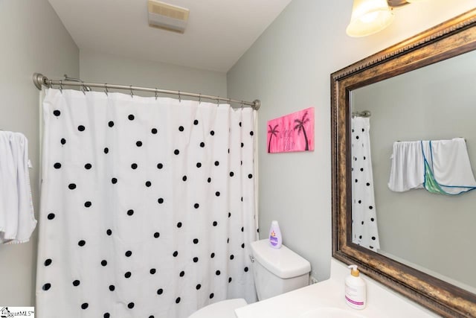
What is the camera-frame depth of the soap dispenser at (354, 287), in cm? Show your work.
Opposite edges: (355, 265), (355, 309)
Actual span parallel to the image plane ≈ 17.6 cm
Apparent span = 309 − 265 = 44 px
Focal length ≈ 190 px
Depth = focal length × actual span / apparent span = 190 × 17.6 / 44 = 76.0 cm
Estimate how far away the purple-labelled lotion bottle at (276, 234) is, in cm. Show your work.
Opposite edges: (273, 220), (277, 248)
Actual span parallel to the image plane ≈ 18.8 cm
Apparent span = √((277 − 273)² + (248 − 220)²) = 28 px
Depth = focal length × actual span / apparent span = 190 × 18.8 / 28 = 127.6 cm
